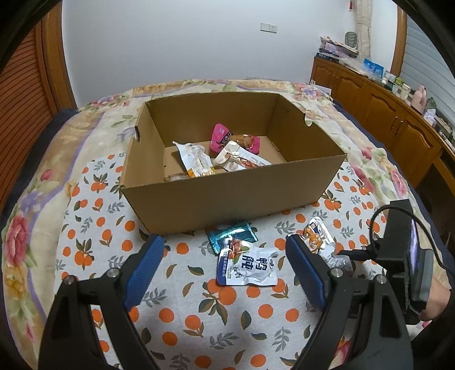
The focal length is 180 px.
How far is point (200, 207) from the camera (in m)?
0.215
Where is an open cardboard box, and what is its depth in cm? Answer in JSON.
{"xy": [227, 193], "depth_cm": 20.6}
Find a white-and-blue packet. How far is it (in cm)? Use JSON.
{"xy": [246, 266], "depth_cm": 22.0}
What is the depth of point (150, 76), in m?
1.283
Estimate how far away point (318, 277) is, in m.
0.069
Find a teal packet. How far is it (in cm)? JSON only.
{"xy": [233, 232], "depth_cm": 25.5}
